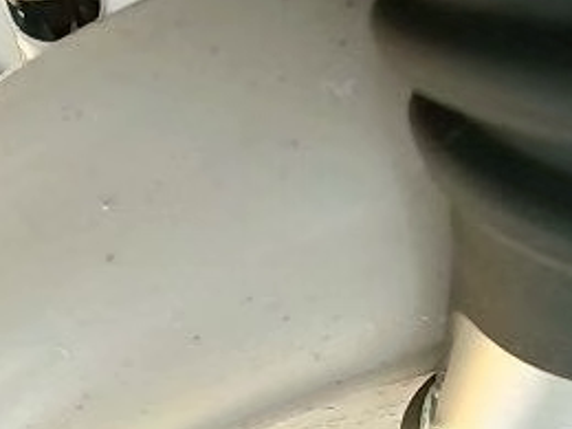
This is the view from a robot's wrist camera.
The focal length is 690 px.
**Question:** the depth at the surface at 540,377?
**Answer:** 8.6 cm

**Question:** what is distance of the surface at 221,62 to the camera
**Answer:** 7.9 cm

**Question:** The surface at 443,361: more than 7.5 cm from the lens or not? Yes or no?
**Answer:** yes

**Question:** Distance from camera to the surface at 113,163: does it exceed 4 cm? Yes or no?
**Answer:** yes

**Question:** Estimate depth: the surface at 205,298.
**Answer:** 8.2 cm

